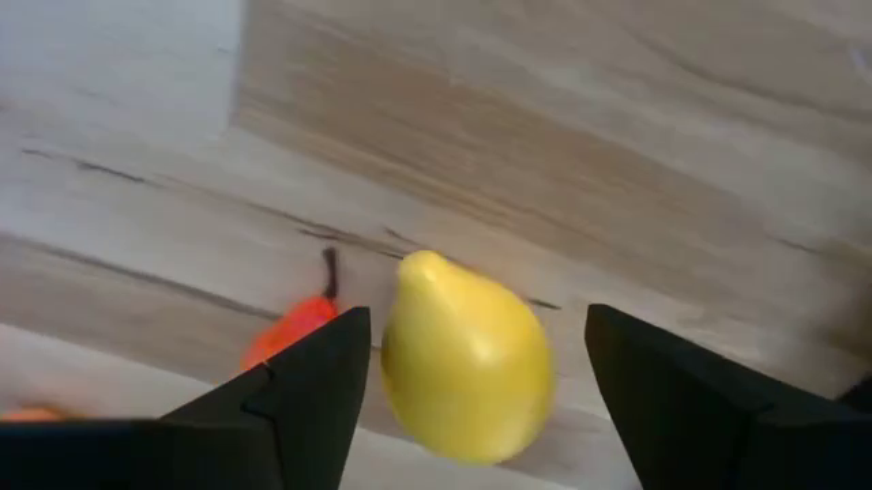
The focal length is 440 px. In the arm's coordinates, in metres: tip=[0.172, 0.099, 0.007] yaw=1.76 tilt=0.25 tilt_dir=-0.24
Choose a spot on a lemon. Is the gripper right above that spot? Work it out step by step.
Lemon: pixel (468, 360)
Where the gripper would land: (487, 319)
Offset right in the image ≈ -0.004 m
Offset up in the image ≈ -0.004 m
Image right, in the arm's axes = (cos(yaw), sin(yaw)) = (cos(1.76), sin(1.76)) = (-0.188, 0.982)
Image up, in the arm's axes = (-sin(yaw), cos(yaw)) = (-0.982, -0.188)
Move = offset right · image right + offset up · image up = -0.004 · (-0.188, 0.982) + (-0.004) · (-0.982, -0.188) = (0.005, -0.003) m
Goal = tip + move = (0.172, 0.099) + (0.005, -0.003) = (0.177, 0.096) m
Length of the move = √(0.005² + (-0.003)²) = 0.006 m
Lined up (within 0.02 m)? 0.006 < 0.02, so yes
